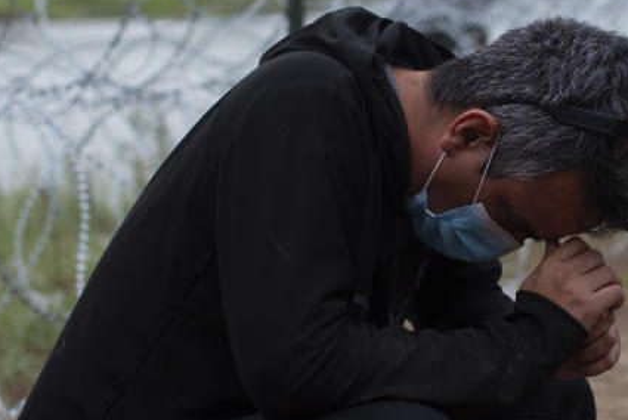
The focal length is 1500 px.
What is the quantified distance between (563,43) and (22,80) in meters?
1.80

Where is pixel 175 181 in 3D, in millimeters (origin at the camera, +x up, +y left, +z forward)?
(43, 210, 2262)

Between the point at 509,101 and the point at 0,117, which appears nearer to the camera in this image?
the point at 509,101

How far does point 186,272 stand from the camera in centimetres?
224

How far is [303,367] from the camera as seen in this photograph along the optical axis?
2.10 meters

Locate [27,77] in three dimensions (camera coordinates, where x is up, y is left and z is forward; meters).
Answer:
(0.34, 0.73, 3.83)

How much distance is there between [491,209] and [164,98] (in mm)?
2005

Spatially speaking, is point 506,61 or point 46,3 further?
point 46,3

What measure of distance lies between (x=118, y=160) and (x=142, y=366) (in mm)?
3473

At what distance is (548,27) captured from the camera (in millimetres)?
2328

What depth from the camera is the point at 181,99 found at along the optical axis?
4.31 metres

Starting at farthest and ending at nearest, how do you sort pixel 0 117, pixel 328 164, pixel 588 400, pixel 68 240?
1. pixel 68 240
2. pixel 0 117
3. pixel 588 400
4. pixel 328 164

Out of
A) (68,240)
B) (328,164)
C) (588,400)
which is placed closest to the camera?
(328,164)

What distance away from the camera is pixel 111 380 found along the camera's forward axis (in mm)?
2287

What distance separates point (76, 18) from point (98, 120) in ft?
3.17

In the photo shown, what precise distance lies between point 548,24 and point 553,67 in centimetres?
11

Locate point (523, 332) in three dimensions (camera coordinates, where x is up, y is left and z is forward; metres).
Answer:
(-0.19, -0.32, 2.30)

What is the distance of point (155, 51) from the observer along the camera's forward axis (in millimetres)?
4540

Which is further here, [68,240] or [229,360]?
[68,240]

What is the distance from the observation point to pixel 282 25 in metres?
4.98

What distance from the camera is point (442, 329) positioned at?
2665 millimetres

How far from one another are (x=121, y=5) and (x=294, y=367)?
8.92ft

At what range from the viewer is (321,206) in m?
2.11
